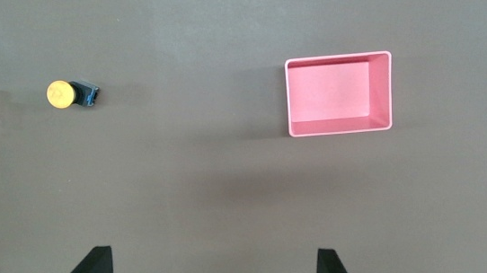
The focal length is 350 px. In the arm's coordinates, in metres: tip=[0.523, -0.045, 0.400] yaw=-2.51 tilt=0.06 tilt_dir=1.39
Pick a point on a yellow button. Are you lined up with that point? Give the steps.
Yellow button: at (60, 91)
Going straight down, the gripper lands at: (243, 128)
Error right in the picture ≈ -0.252 m
Error up in the picture ≈ 0.068 m
Picture right, in the arm's axes = (cos(yaw), sin(yaw)) = (cos(-2.51), sin(-2.51)) = (-0.807, -0.590)
Picture up, in the arm's axes = (-sin(yaw), cos(yaw)) = (0.590, -0.807)
Move = error right · picture right + error up · picture up = -0.252 · (-0.807, -0.590) + 0.068 · (0.590, -0.807) = (0.243, 0.094) m
New position = tip + move = (0.523, -0.045) + (0.243, 0.094) = (0.766, 0.049) m
Length of the move = √(0.243² + 0.094²) = 0.261 m
Lined up (within 0.02 m)? 0.261 ≥ 0.02, so no
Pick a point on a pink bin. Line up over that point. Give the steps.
Pink bin: at (338, 93)
Going straight down, the gripper lands at: (243, 128)
Error right in the picture ≈ 0.151 m
Error up in the picture ≈ 0.053 m
Picture right, in the arm's axes = (cos(yaw), sin(yaw)) = (cos(-2.51), sin(-2.51)) = (-0.807, -0.590)
Picture up, in the arm's axes = (-sin(yaw), cos(yaw)) = (0.590, -0.807)
Move = error right · picture right + error up · picture up = 0.151 · (-0.807, -0.590) + 0.053 · (0.590, -0.807) = (-0.091, -0.132) m
New position = tip + move = (0.523, -0.045) + (-0.091, -0.132) = (0.432, -0.177) m
Length of the move = √((-0.091)² + (-0.132)²) = 0.160 m
Lined up before moving (within 0.02 m)? 0.160 ≥ 0.02, so no
